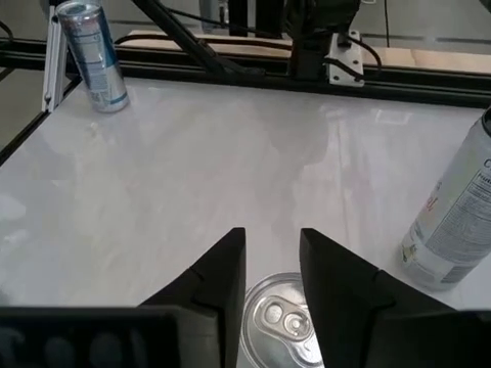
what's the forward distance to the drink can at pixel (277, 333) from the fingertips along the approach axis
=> 2.1 centimetres
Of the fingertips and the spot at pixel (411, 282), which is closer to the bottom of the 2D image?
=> The spot at pixel (411, 282)
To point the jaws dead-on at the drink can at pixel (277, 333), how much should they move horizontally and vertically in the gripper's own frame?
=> Right by 0.5 centimetres / down by 6.0 centimetres
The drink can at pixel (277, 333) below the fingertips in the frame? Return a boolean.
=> True
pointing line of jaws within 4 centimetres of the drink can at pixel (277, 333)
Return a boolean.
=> False
